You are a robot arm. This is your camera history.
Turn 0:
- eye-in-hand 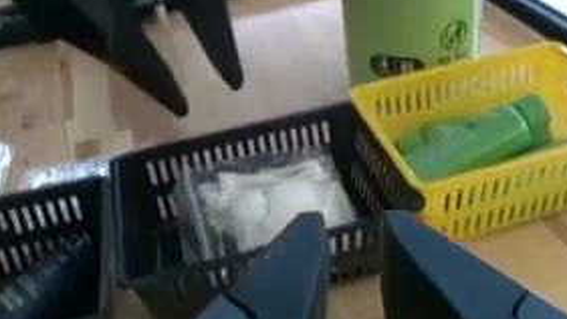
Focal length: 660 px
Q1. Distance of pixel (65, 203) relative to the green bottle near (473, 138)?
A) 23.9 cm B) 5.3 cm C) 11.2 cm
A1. A) 23.9 cm

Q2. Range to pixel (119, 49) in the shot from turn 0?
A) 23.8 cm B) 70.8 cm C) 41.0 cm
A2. A) 23.8 cm

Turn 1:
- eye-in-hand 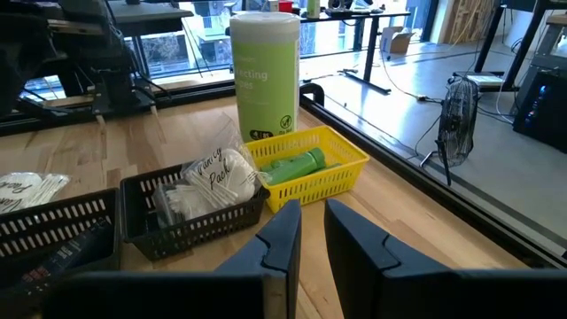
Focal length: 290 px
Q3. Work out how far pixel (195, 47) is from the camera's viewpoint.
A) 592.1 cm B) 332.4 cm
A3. B) 332.4 cm

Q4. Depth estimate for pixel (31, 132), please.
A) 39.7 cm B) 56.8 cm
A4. B) 56.8 cm

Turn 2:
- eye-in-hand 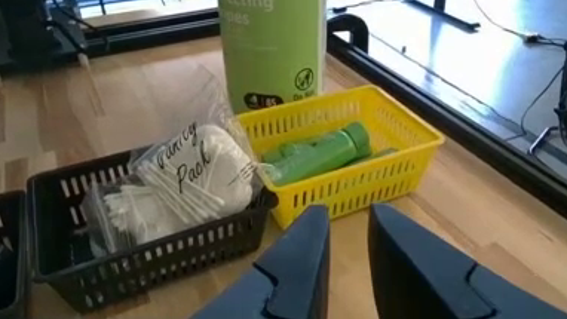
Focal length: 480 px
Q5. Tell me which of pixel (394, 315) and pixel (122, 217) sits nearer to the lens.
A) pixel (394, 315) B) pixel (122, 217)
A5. A) pixel (394, 315)

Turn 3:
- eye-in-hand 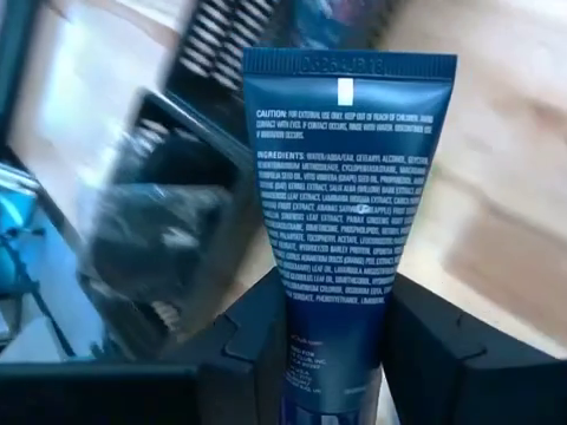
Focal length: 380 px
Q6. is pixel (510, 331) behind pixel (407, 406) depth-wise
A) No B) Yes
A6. B) Yes

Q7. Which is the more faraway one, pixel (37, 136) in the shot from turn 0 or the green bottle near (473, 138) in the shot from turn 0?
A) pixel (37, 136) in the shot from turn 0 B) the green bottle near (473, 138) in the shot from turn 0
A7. A) pixel (37, 136) in the shot from turn 0

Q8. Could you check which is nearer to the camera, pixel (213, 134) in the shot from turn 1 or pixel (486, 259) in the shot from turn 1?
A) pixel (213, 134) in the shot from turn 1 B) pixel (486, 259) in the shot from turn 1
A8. B) pixel (486, 259) in the shot from turn 1

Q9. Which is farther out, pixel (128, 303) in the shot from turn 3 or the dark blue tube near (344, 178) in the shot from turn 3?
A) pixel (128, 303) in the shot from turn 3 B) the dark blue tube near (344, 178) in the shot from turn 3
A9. A) pixel (128, 303) in the shot from turn 3

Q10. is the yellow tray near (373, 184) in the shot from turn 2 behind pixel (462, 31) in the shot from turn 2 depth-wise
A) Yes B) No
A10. B) No

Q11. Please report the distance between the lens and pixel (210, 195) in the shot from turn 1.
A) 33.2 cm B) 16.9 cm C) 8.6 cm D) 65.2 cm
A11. A) 33.2 cm

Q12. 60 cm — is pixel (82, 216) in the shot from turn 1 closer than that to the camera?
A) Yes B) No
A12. A) Yes

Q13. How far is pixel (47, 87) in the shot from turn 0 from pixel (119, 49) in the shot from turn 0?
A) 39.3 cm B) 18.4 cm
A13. A) 39.3 cm

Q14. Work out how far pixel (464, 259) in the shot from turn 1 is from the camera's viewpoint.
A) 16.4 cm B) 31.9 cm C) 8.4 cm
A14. B) 31.9 cm

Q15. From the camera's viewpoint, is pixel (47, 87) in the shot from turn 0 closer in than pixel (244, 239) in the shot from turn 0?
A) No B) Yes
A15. A) No

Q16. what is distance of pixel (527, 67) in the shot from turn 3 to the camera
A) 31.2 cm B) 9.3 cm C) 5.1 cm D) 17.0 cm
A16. D) 17.0 cm

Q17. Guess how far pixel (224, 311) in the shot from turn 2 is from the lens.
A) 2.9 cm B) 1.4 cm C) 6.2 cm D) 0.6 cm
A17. C) 6.2 cm

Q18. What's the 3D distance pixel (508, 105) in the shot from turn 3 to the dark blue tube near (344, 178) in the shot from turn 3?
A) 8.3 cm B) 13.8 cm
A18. B) 13.8 cm

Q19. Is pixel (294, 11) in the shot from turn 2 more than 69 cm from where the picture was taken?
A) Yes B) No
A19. B) No

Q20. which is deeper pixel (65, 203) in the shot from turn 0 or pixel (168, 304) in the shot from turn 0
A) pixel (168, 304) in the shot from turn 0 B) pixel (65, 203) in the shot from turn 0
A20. B) pixel (65, 203) in the shot from turn 0

